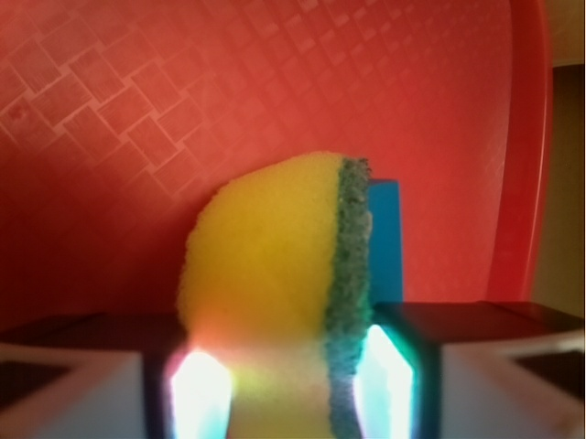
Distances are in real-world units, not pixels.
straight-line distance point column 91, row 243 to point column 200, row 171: 3.1 centimeters
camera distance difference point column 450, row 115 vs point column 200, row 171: 5.1 centimeters
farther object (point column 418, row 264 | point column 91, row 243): point column 418, row 264
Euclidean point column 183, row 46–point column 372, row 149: 6.8 centimeters
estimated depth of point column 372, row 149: 10.6 centimeters
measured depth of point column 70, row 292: 6.5 centimeters
